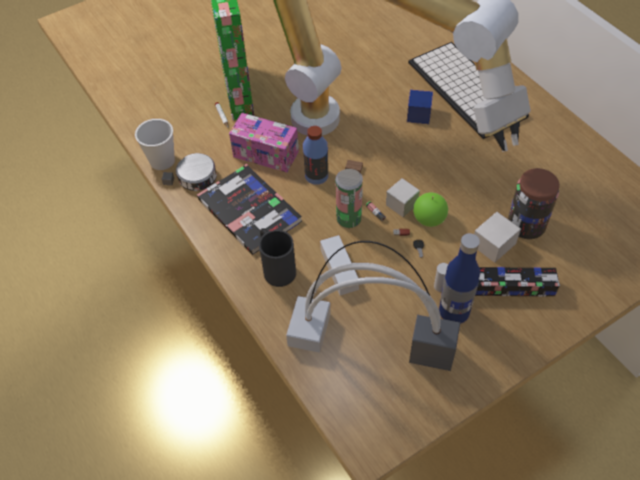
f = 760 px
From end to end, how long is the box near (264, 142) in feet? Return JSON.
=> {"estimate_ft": 0.5}
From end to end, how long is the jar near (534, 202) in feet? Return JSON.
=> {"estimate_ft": 0.5}
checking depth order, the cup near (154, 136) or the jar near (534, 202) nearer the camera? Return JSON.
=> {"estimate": "jar"}
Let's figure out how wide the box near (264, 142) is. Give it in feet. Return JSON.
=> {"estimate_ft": 0.3}
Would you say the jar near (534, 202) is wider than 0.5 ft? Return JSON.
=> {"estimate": false}
